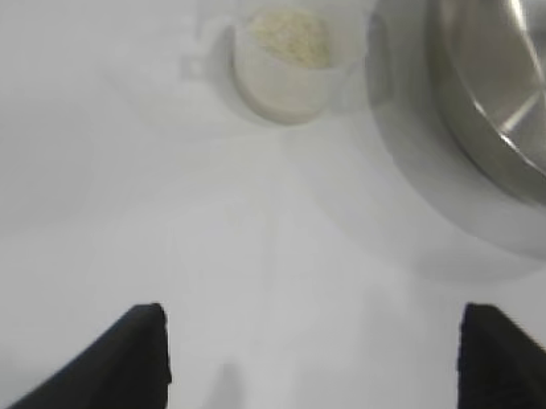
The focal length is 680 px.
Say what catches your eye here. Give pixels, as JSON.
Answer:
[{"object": "scoop", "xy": [290, 62]}]

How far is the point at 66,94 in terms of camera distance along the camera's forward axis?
35.8 centimetres

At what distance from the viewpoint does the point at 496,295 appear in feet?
1.194

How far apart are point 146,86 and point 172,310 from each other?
0.390ft

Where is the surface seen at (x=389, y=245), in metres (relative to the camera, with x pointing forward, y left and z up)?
(0.363, -0.062, -0.022)

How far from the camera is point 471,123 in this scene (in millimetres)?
313

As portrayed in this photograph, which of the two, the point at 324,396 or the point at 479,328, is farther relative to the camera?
the point at 324,396

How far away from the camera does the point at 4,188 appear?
0.340 m

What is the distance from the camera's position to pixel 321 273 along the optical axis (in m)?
0.353

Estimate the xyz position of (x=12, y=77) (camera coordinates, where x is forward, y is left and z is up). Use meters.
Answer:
(0.356, 0.131, 0.064)

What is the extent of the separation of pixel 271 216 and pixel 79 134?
0.105m

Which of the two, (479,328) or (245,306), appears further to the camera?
(245,306)

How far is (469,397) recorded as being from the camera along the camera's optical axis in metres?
0.114

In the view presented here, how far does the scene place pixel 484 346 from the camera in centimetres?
10.6

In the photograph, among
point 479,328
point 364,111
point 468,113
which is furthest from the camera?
point 364,111

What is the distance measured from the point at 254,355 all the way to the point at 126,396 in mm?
240

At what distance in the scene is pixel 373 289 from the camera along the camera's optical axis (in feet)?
1.162

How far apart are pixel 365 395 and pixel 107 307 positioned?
5.21 inches
